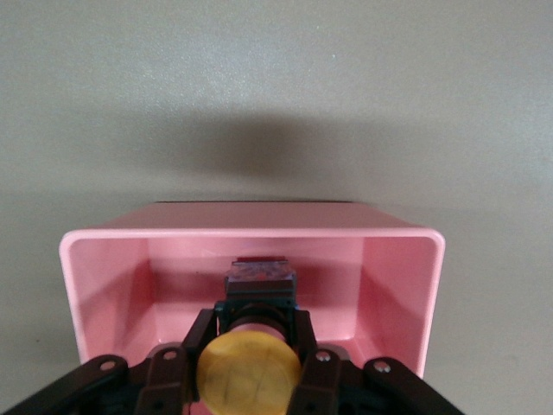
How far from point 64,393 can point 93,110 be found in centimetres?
13.6

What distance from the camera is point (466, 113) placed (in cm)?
19.0

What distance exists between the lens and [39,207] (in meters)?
0.185

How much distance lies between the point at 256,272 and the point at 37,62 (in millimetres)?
153

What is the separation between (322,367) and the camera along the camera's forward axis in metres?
0.110

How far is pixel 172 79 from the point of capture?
0.174 metres

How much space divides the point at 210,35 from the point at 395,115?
10.8 centimetres

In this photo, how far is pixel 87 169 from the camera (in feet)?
0.596

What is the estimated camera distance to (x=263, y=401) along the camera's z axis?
11.5 centimetres

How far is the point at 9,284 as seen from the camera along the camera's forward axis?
0.195 meters

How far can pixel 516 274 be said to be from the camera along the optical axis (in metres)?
0.221

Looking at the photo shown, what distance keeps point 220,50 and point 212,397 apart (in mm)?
158

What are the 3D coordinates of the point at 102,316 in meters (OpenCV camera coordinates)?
(-0.075, 0.045, 0.141)

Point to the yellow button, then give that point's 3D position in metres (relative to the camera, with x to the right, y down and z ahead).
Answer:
(249, 373), at (-0.010, 0.057, 0.116)

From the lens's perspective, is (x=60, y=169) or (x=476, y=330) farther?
(x=476, y=330)

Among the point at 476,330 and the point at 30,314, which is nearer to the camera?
the point at 30,314

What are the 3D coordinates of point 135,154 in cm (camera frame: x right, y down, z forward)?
(-7.8, -3.0, 18.2)

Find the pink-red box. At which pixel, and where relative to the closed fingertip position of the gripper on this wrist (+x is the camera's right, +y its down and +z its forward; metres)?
[251,233], offset (0.000, -0.050, -0.036)

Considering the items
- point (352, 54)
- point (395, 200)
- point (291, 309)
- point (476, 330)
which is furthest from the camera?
point (476, 330)
